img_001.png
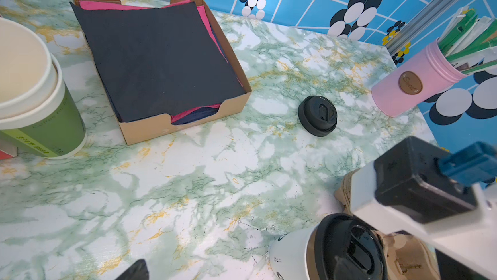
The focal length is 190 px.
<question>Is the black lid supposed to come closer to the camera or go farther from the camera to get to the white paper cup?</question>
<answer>closer</answer>
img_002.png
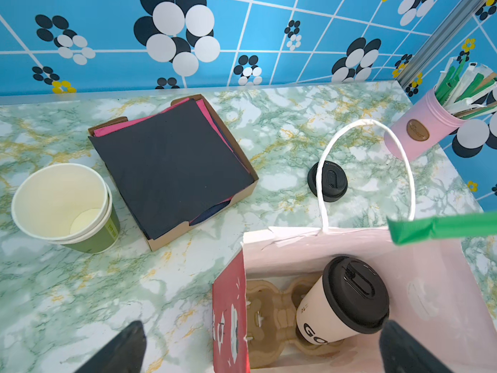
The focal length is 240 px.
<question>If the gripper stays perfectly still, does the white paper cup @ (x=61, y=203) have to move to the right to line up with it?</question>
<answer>yes</answer>
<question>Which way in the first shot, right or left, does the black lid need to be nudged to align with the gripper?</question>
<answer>left</answer>
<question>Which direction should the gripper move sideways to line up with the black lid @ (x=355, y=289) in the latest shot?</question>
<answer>right</answer>
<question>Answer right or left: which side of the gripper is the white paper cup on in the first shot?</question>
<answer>right</answer>
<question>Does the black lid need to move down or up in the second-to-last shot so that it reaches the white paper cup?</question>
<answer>down</answer>
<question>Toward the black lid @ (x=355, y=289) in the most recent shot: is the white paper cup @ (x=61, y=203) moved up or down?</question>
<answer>down</answer>
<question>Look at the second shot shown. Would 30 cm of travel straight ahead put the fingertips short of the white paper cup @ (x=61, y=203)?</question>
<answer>no</answer>
